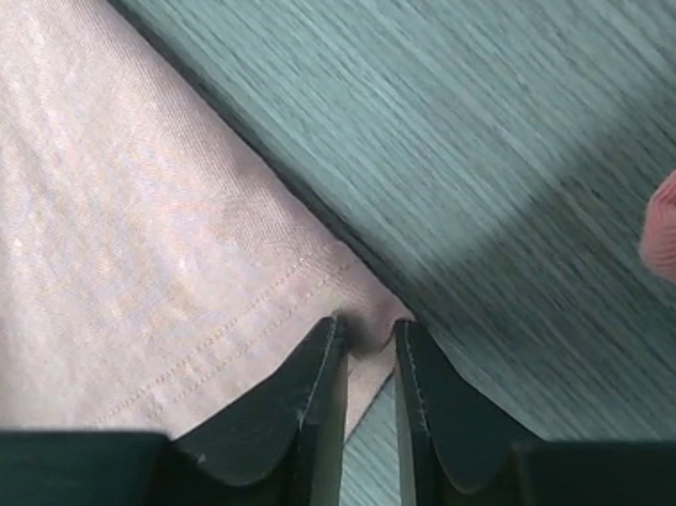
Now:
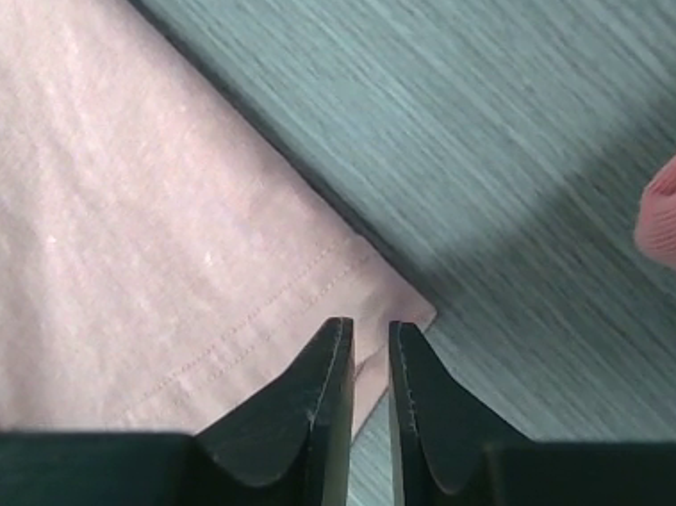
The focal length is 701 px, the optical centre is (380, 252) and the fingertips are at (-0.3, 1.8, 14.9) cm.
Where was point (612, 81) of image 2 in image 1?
[613, 79]
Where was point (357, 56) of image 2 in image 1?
[341, 51]
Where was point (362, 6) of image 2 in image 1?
out of view
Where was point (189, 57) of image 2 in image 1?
[163, 52]
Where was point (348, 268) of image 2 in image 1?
[328, 276]
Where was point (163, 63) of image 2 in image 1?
[133, 56]
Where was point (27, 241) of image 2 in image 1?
out of view
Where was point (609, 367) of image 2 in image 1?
[606, 384]
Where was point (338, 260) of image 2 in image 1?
[317, 267]
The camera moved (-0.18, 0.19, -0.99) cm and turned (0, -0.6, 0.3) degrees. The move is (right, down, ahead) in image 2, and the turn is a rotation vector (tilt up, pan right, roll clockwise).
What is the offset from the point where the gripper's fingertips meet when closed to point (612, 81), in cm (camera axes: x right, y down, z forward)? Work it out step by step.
In image 1: (613, 79)
Lens distortion: small
With the camera's turn undone = (613, 79) rotated by (0, 0.6, -0.3) degrees = (620, 77)
Disparity in x = 620 − 612 = 8 px, too small to triangulate
Estimated depth ≈ 14.0 cm
Right of the camera = (x − centre x) × depth ÷ focal length = (612 − 380) × 14.0 ÷ 701 = 4.6 cm
Down from the camera = (y − centre y) × depth ÷ focal length = (81 − 252) × 14.0 ÷ 701 = -3.4 cm
From the fingertips = (right, down, depth) − fingertips = (4.6, -3.4, 14.0) − (-0.3, 1.8, 14.9) = (4.9, -5.2, -0.9) cm
Between the fingers? no
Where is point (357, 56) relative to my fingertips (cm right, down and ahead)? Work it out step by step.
In image 1: (341, 51)
Lens distortion: small
With the camera's turn undone = (341, 51) rotated by (0, 0.6, -0.3) degrees = (347, 51)
Disparity in x = 347 − 357 = -10 px
Pixels from centre = 347 − 380 = -33 px
Depth = (focal length × move right − pixels from centre × move ahead) ÷ disparity = (701 × (-0.18) − (-33) × (-0.99)) ÷ (-10) = (-126.18 − 32.67) ÷ (-10) = -158.85 ÷ (-10) = 15.9 cm
Right of the camera = (x − centre x) × depth ÷ focal length = (357 − 380) × 15.9 ÷ 701 = -0.5 cm
Down from the camera = (y − centre y) × depth ÷ focal length = (56 − 252) × 15.9 ÷ 701 = -4.4 cm
From the fingertips = (right, down, depth) − fingertips = (-0.5, -4.4, 15.9) − (-0.3, 1.8, 14.9) = (-0.2, -6.2, 1.0) cm
Between the fingers? no
